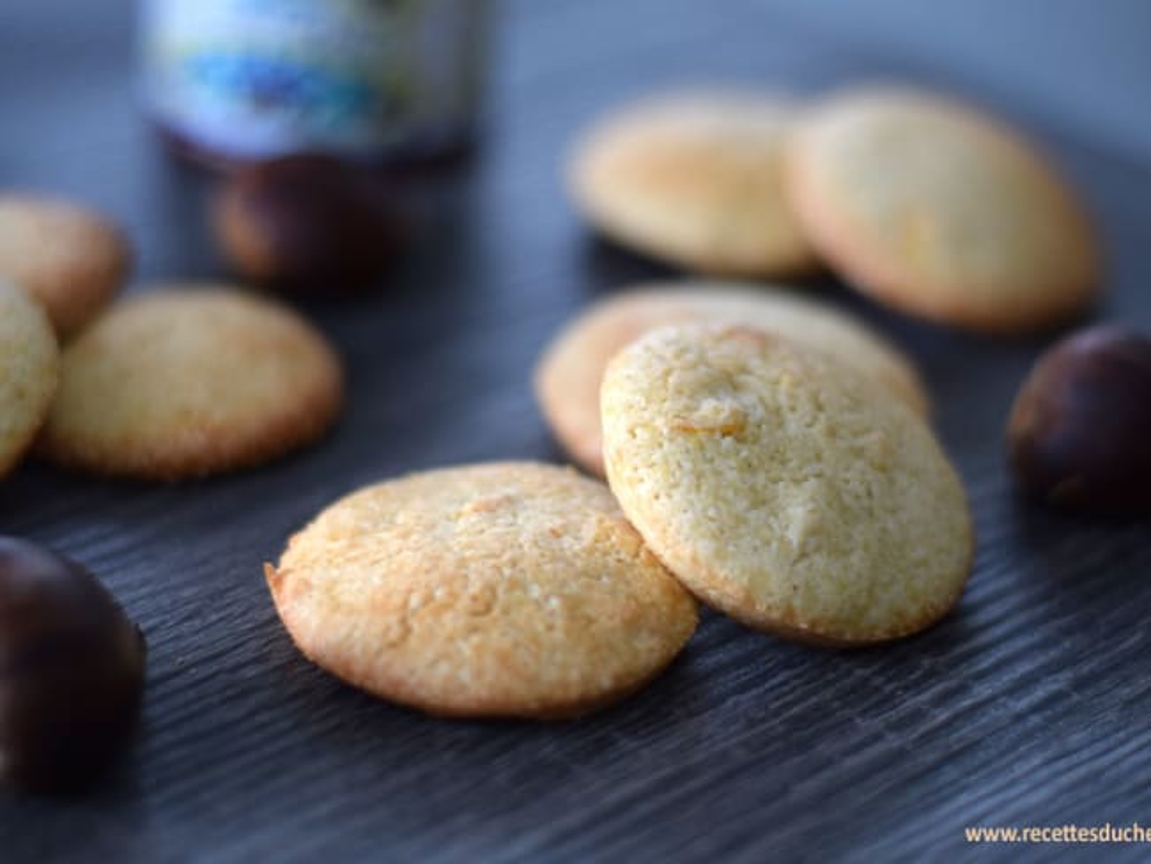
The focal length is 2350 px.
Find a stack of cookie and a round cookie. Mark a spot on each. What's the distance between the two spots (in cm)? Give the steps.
Stack of cookie: at (845, 202), depth: about 38.1 cm
Round cookie: at (484, 594), depth: about 29.5 cm
Gap in the image plane: about 8.0 cm
Depth gap = 38.1 - 29.5 = 8.6 cm
Distance = sqrt(gap in the image plane^2 + depth gap^2) = sqrt(8.0^2 + 8.6^2) = 11.7 cm
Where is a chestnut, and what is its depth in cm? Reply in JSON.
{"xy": [308, 223], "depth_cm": 38.4}
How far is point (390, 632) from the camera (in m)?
0.292
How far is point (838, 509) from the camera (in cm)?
30.4
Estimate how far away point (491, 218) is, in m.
0.425
